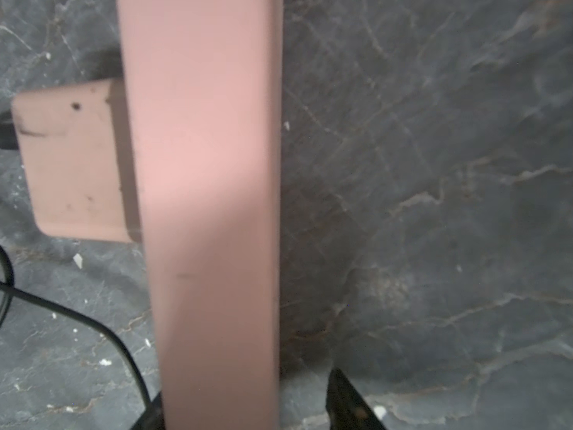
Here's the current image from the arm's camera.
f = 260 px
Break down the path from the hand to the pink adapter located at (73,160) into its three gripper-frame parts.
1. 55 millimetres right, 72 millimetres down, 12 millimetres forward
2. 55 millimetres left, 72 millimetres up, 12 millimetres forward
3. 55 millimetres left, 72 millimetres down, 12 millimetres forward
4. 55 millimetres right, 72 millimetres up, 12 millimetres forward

2. 55 millimetres left, 72 millimetres up, 12 millimetres forward

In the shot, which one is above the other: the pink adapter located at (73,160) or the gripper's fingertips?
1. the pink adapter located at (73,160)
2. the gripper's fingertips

1. the pink adapter located at (73,160)

